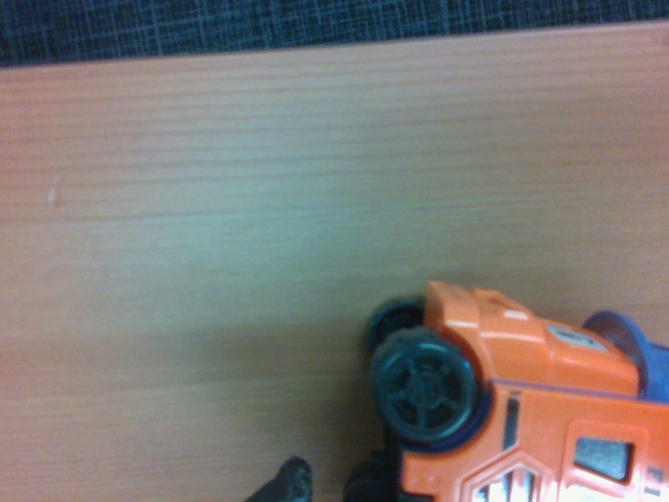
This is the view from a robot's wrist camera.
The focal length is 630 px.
### From where this photo was taken, how far away is the spot at (568, 433)? (Unit: millimetres) Roughly is fine.
123 mm

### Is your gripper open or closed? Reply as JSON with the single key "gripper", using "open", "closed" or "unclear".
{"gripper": "unclear"}

### Tell me the distance from the camera to the spot at (24, 291). (Unit: millimetres) Roughly is fine.
175 mm

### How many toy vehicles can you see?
You can see one toy vehicle.

### Looking at this photo, what's the depth of the spot at (39, 42)? (Unit: millimetres) Roughly is fine.
668 mm

### Farther one, the car near (522, 407) or the spot at (164, 232)?
the spot at (164, 232)

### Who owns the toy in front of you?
I can't tell who owns the toy from this photo.

